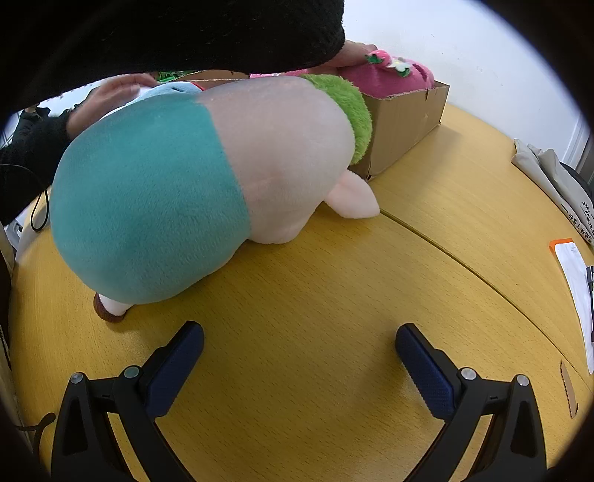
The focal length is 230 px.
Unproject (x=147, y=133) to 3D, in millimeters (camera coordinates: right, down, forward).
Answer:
(-48, -38, 52)

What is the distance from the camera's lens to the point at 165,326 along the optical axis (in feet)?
0.372

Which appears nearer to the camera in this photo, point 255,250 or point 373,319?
point 373,319

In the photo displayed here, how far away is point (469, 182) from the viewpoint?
20.4 cm

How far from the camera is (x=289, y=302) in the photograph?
0.125 meters

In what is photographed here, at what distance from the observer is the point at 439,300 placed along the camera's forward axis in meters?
0.121

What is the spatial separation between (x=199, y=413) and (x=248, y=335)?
0.172 ft

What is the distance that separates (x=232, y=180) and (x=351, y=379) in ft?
0.338

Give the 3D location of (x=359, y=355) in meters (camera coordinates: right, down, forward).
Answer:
(0.031, 0.053, 0.105)

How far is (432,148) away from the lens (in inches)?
9.85

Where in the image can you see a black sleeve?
(178,33)

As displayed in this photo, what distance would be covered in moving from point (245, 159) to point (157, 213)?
3.3cm

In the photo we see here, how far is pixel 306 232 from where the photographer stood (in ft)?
0.512

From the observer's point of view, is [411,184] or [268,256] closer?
[268,256]

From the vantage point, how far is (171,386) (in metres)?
0.067

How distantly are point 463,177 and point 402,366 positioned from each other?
0.779 feet

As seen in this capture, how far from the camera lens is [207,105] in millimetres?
61

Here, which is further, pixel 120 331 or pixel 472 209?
pixel 472 209
